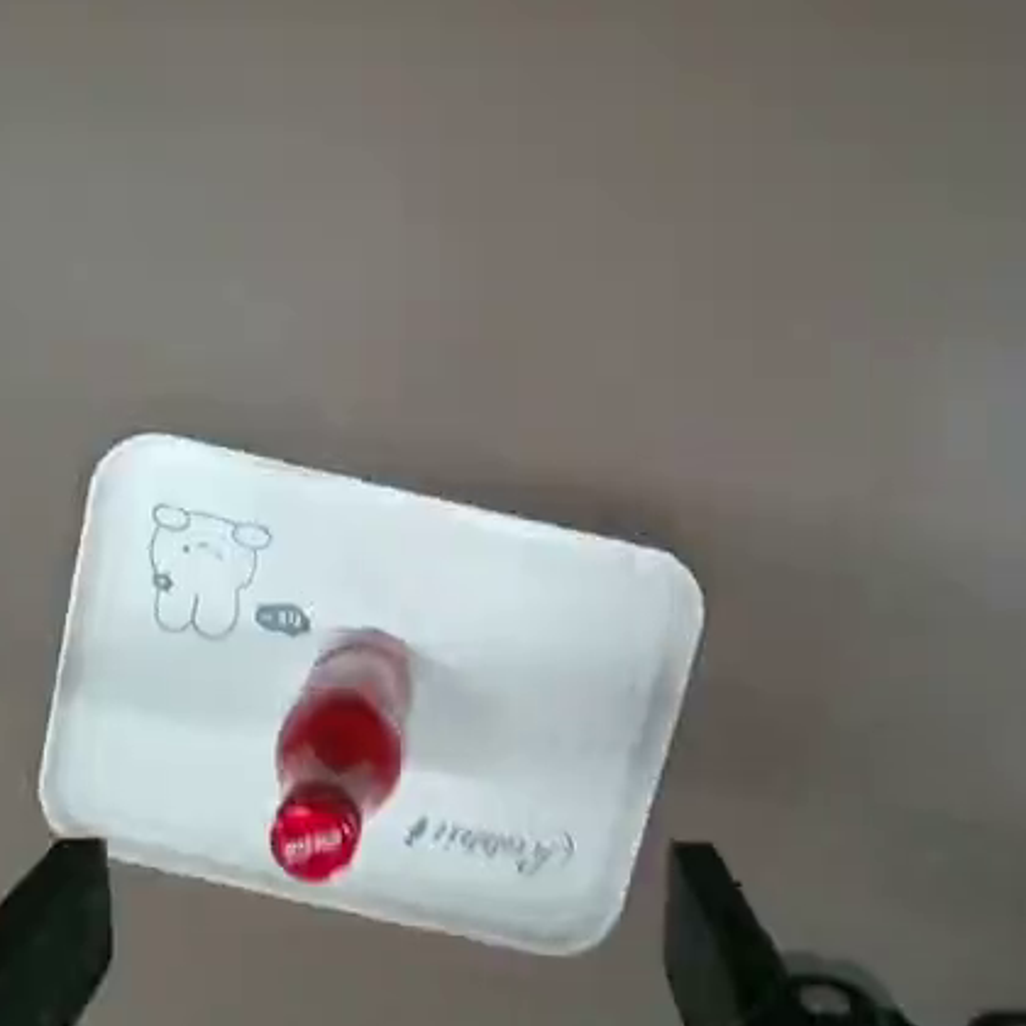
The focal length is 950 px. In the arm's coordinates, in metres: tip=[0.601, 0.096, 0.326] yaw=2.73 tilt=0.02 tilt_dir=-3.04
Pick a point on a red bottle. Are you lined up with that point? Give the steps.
Red bottle: pixel (338, 743)
Spot straight below the gripper: (429, 573)
Gap right in the picture ≈ -0.030 m
Gap up in the picture ≈ -0.043 m
Picture right, in the arm's axes = (cos(yaw), sin(yaw)) = (cos(2.73), sin(2.73)) = (-0.916, 0.400)
Picture up, in the arm's axes = (-sin(yaw), cos(yaw)) = (-0.400, -0.916)
Move = gap right × picture right + gap up × picture up = -0.030 × (-0.916, 0.400) + (-0.043) × (-0.400, -0.916) = (0.045, 0.027) m
Goal = tip + move = (0.601, 0.096) + (0.045, 0.027) = (0.646, 0.123) m
Distance to move = √(0.045² + 0.027²) = 0.052 m
Lined up (within 0.02 m)? 0.052 ≥ 0.02, so no
